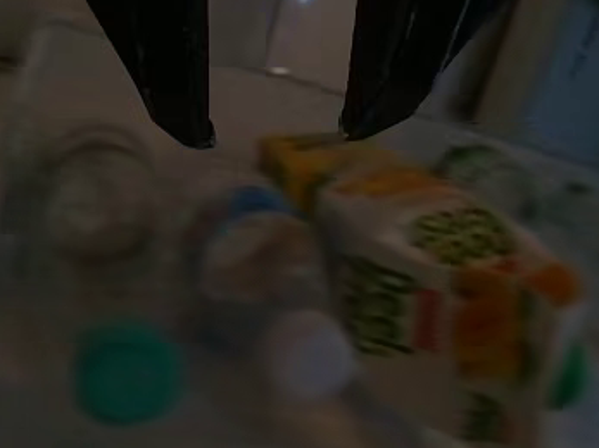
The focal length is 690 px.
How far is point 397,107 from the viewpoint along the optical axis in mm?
98

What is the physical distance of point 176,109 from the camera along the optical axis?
0.305 feet

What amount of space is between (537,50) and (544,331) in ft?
1.028

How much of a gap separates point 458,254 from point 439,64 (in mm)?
71

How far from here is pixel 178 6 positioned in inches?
3.09

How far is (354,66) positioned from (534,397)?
7.7 cm

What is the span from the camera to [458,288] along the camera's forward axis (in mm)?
148

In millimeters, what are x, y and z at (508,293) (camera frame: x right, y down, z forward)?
(41, 14, 144)

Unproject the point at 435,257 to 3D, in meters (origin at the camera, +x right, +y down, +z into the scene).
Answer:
(0.029, 0.007, 0.153)

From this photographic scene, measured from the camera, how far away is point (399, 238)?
15.9 centimetres

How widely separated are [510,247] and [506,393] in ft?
0.104

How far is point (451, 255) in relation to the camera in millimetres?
153

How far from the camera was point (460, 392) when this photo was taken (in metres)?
0.150

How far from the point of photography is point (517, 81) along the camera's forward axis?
1.383 ft

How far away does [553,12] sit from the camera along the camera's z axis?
0.405 meters

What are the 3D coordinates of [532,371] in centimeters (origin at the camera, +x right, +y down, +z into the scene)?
(4.5, 2.9, 13.9)
